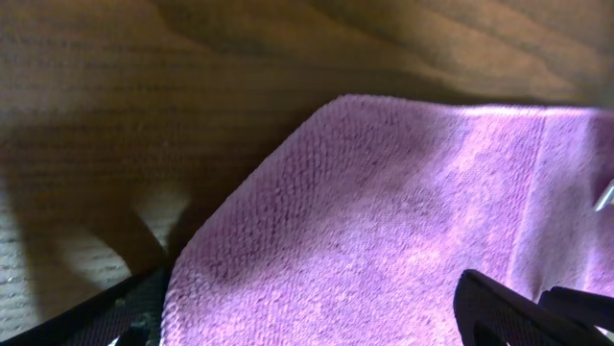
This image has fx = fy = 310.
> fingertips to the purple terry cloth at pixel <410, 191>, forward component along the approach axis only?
about 4.4 centimetres
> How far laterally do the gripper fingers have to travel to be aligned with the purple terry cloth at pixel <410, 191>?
right: 4.3 centimetres
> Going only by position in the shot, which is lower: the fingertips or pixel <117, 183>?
the fingertips
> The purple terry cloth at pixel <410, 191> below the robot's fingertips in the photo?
no
